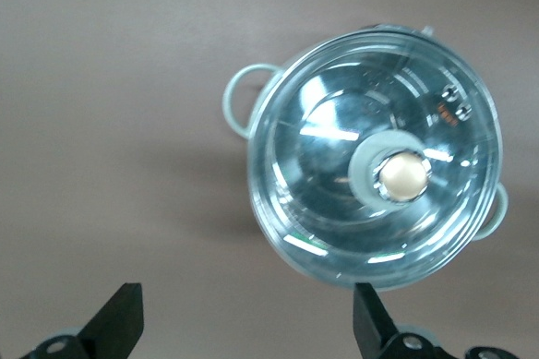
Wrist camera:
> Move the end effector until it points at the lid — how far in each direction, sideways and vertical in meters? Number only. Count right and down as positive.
(+0.094, -0.056)
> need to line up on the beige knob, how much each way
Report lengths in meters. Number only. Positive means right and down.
(+0.112, -0.040)
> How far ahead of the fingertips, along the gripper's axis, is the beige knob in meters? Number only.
0.112
